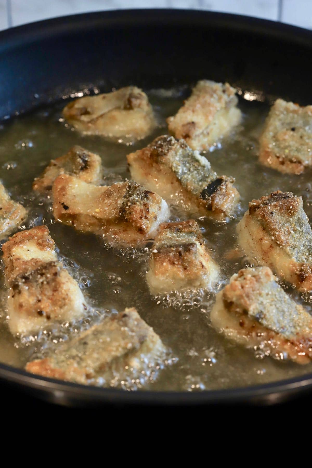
1. Tell me how long the breaded fish piece @ (102, 349) is, end to end.
[1] 0.032 m
[2] 0.062 m
[2]
2. From the camera, how far is the breaded fish piece @ (102, 349)?
[1] 0.377 m
[2] 0.084 m
[3] 0.179 m
[4] 0.040 m
[1]
